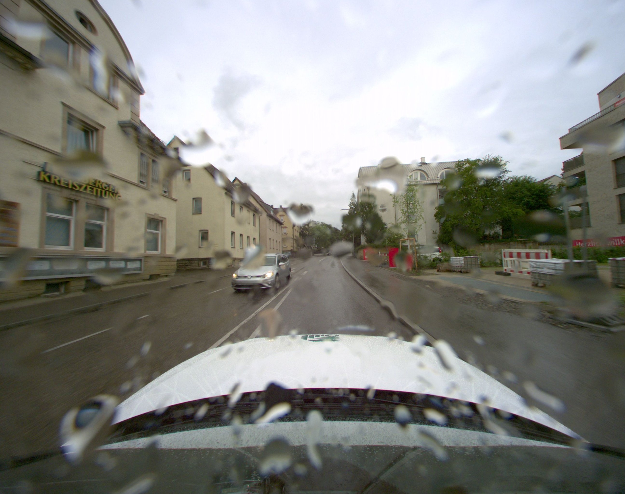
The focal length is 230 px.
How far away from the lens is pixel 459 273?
11512 millimetres

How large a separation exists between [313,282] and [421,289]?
16.0 feet

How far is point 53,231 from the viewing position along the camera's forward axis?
8.66m

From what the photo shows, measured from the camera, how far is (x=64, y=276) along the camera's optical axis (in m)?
8.48

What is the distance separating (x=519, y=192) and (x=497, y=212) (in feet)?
34.8

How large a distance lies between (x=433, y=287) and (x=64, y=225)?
13.9 meters

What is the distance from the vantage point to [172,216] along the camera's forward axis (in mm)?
14495

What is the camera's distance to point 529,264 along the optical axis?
7459mm

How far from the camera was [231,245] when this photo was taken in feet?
74.3

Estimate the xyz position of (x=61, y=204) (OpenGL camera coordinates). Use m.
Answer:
(-9.76, 1.55, -8.94)

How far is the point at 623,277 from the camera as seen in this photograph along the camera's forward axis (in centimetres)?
627

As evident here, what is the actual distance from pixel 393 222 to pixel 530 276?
2841 centimetres

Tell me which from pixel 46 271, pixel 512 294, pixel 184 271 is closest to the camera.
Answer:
pixel 512 294

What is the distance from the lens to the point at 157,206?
1333 cm

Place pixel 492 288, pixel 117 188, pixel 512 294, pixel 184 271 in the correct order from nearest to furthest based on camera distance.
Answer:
pixel 512 294
pixel 492 288
pixel 117 188
pixel 184 271

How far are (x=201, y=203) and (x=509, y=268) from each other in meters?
22.8

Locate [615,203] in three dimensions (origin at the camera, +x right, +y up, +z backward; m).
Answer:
(24.41, 3.35, -19.08)

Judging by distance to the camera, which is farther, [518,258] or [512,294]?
[518,258]

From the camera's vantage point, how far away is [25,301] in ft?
24.5

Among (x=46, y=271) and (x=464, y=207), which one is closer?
(x=46, y=271)

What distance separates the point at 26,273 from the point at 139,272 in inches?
166

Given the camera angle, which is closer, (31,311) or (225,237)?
(31,311)

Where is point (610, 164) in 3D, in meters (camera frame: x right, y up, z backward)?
(24.33, 6.64, -19.35)
